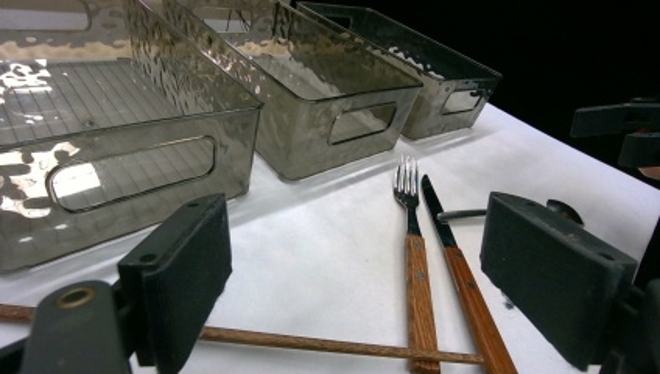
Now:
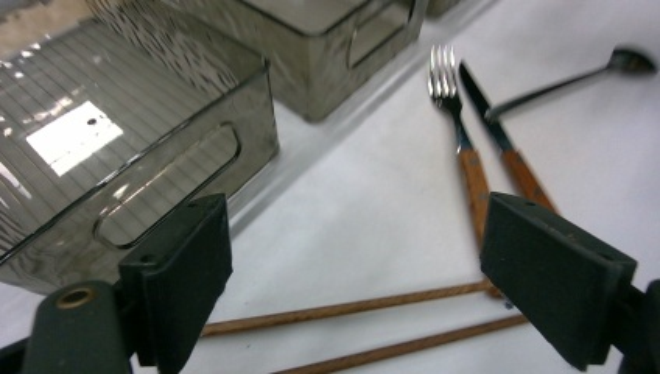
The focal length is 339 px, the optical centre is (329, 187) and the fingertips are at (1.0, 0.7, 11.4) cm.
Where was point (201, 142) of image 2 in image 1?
[180, 143]
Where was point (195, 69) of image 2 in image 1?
[198, 109]
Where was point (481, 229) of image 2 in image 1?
[413, 303]
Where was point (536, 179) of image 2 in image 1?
[470, 275]
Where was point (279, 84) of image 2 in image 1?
[266, 142]
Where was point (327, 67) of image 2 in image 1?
[310, 133]
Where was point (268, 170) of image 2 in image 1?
[231, 204]
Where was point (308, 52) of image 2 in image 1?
[298, 113]
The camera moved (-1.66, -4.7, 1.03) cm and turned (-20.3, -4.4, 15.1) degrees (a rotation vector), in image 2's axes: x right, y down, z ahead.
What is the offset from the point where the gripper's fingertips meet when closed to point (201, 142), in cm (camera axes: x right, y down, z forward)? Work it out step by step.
In image 1: (180, 143)
Lens distortion: small
Corrected for the turn = (180, 143) rotated by (20.3, 4.4, -15.1) degrees = (175, 57)
Disparity in y = 57 − 142 = -85 px
Pixels from centre = 57 − 187 = -130 px
Depth = (focal length × move down − pixels from centre × move ahead) ÷ disparity = (339 × (-4.7) − (-130) × 1.03) ÷ (-85) = (-1593.3 − (-133.9)) ÷ (-85) = -1459.4 ÷ (-85) = 17.2 cm
Right of the camera = (x − centre x) × depth ÷ focal length = (201 − 329) × 17.2 ÷ 339 = -6.5 cm
Down from the camera = (y − centre y) × depth ÷ focal length = (142 − 187) × 17.2 ÷ 339 = -2.3 cm
From the fingertips = (right, down, depth) − fingertips = (-6.5, -2.3, 17.2) − (1.0, 0.7, 11.4) = (-7.5, -3.0, 5.8) cm
Between the fingers? no
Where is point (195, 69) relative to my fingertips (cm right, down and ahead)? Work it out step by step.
In image 1: (198, 109)
Lens distortion: small
Corrected for the turn = (198, 109) rotated by (20.3, 4.4, -15.1) degrees = (177, 12)
Disparity in y = 12 − 69 = -57 px
Pixels from centre = 12 − 187 = -175 px
Depth = (focal length × move down − pixels from centre × move ahead) ÷ disparity = (339 × (-4.7) − (-175) × 1.03) ÷ (-57) = (-1593.3 − (-180.25)) ÷ (-57) = -1413.05 ÷ (-57) = 24.8 cm
Right of the camera ≈ -9.9 cm
Down from the camera ≈ -8.7 cm
From the fingertips = (right, down, depth) − fingertips = (-9.9, -8.7, 24.8) − (1.0, 0.7, 11.4) = (-10.9, -9.4, 13.4) cm
Between the fingers? no
